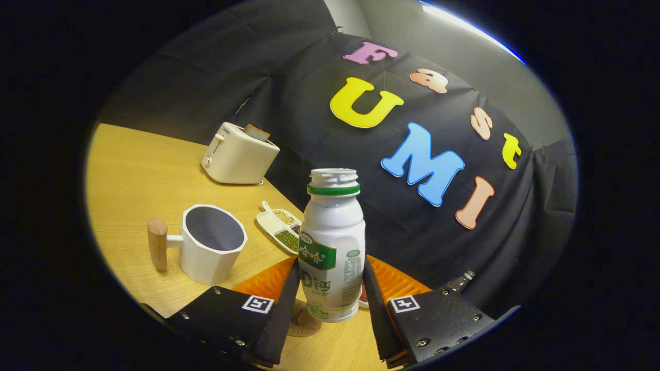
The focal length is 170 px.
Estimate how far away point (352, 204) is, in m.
0.113
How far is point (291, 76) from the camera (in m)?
0.815
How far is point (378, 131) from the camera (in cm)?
71.3
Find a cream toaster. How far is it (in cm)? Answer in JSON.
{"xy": [240, 154], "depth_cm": 45.2}
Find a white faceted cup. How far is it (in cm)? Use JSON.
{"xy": [214, 242], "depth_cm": 17.6}
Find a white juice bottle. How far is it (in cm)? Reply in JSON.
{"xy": [332, 242], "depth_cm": 10.2}
